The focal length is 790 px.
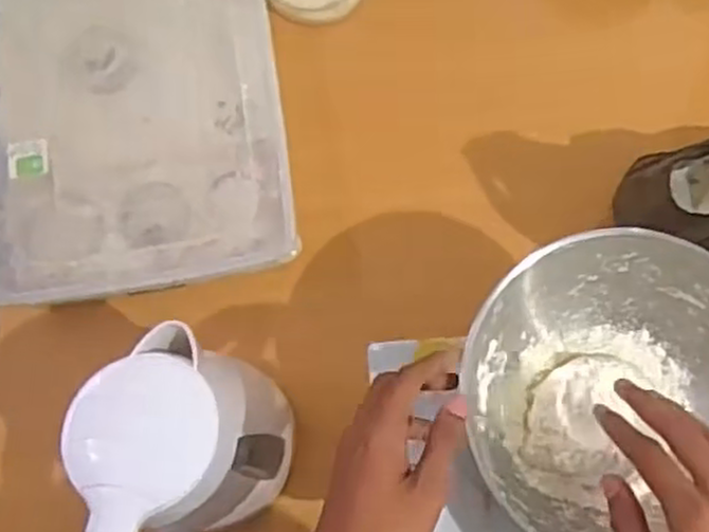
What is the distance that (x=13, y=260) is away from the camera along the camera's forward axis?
2.329 ft

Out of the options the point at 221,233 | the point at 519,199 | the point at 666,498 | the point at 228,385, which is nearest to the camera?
the point at 666,498

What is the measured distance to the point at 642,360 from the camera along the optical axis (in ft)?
1.90

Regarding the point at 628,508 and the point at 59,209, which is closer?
the point at 628,508

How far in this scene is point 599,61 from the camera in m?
0.91

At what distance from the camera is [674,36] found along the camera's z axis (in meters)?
0.86

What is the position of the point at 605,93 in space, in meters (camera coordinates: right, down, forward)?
(0.300, -0.206, 0.924)

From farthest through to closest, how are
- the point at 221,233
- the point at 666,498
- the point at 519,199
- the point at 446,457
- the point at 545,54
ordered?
1. the point at 545,54
2. the point at 519,199
3. the point at 221,233
4. the point at 446,457
5. the point at 666,498

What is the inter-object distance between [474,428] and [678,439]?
137 mm

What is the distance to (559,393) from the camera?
549 millimetres

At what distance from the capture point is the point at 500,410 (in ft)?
1.84

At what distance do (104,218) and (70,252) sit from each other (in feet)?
0.14

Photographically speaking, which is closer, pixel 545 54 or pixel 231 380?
pixel 231 380

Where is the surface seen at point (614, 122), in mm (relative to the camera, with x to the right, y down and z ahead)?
(312, -173, 931)

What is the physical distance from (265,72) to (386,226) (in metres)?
0.19

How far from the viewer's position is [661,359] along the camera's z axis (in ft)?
1.93

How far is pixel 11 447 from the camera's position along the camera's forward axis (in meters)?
0.74

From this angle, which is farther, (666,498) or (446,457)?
(446,457)

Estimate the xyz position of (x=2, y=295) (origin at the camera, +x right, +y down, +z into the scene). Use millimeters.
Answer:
(-300, 25, 702)

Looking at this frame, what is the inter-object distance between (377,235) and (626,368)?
296 millimetres

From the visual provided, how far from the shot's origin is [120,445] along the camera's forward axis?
1.799 ft

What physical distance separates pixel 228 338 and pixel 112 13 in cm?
33.1

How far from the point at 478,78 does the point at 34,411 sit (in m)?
0.61
